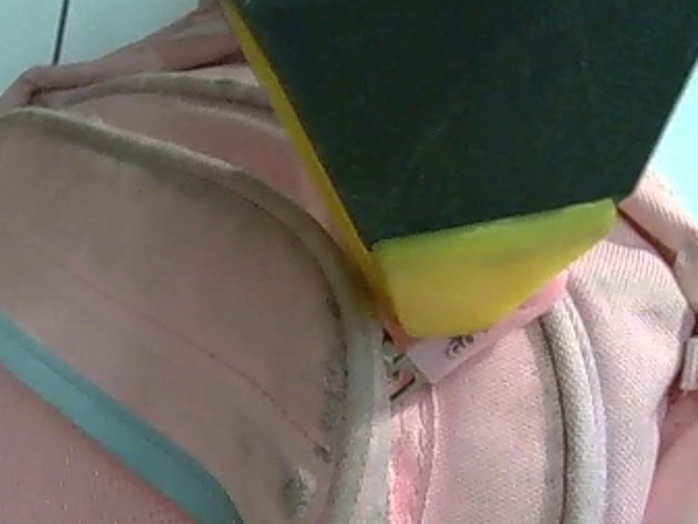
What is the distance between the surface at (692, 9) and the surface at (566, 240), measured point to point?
approx 1.3 inches
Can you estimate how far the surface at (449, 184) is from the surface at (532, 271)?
1.0 inches
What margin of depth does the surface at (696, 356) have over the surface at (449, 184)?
2.6 inches.
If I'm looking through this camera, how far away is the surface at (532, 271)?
4.8 inches.
